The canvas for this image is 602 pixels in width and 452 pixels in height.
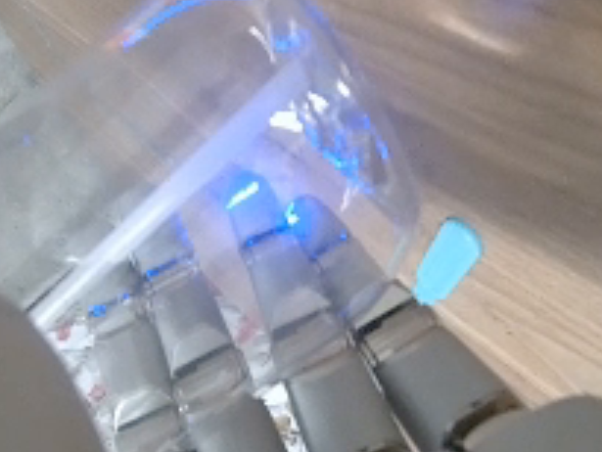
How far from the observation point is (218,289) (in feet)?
0.41

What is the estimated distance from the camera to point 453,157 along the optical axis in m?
0.19

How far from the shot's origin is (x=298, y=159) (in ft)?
0.46

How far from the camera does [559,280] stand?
185mm

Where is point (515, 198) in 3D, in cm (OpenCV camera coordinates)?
(5.5, -0.5, 17.8)

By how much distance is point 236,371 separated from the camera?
4.49 inches

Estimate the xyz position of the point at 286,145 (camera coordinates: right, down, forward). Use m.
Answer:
(-0.004, -0.014, 0.140)

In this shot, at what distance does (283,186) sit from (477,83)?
0.179 feet

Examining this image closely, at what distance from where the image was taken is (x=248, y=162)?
0.14m

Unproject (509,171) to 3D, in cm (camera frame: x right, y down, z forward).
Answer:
(5.1, -1.1, 17.3)

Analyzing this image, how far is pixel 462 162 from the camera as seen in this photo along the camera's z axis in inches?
7.39

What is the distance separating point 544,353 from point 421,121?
0.08m

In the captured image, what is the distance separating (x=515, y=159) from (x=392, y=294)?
0.205 feet

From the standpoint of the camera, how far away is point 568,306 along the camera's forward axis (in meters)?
0.19

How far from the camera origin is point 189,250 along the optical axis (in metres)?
0.13
